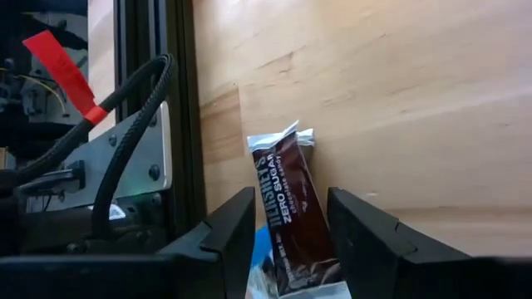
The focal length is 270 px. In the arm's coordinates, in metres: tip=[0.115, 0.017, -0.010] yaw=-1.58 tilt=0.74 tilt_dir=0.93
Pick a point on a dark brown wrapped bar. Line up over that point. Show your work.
Dark brown wrapped bar: at (286, 199)
Spot straight below the gripper: (293, 198)
Offset right in the picture ≈ -0.002 m
Offset up in the picture ≈ 0.000 m
Picture right, in the arm's axes = (cos(yaw), sin(yaw)) = (cos(-1.58), sin(-1.58)) = (-0.009, -1.000)
Picture up, in the arm's axes = (-sin(yaw), cos(yaw)) = (1.000, -0.009)
Move = offset right × picture right + offset up × picture up = -0.002 × (-0.009, -1.000) + 0.000 × (1.000, -0.009) = (0.000, 0.002) m
Target = tip + move = (0.115, 0.017) + (0.000, 0.002) = (0.115, 0.019) m
Length of the move = √(0.000² + 0.002²) = 0.002 m
Lined up already (within 0.02 m)? 0.002 < 0.02, so yes
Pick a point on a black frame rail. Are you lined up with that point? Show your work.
Black frame rail: at (179, 124)
Spot straight below the gripper: (293, 198)
Offset right in the picture ≈ -0.073 m
Offset up in the picture ≈ 0.037 m
Picture right, in the arm's axes = (cos(yaw), sin(yaw)) = (cos(-1.58), sin(-1.58)) = (-0.009, -1.000)
Picture up, in the arm's axes = (-sin(yaw), cos(yaw)) = (1.000, -0.009)
Move = offset right × picture right + offset up × picture up = -0.073 × (-0.009, -1.000) + 0.037 × (1.000, -0.009) = (0.038, 0.073) m
Target = tip + move = (0.115, 0.017) + (0.038, 0.073) = (0.153, 0.090) m
Length of the move = √(0.038² + 0.073²) = 0.082 m
Lined up (within 0.02 m)? 0.082 ≥ 0.02, so no
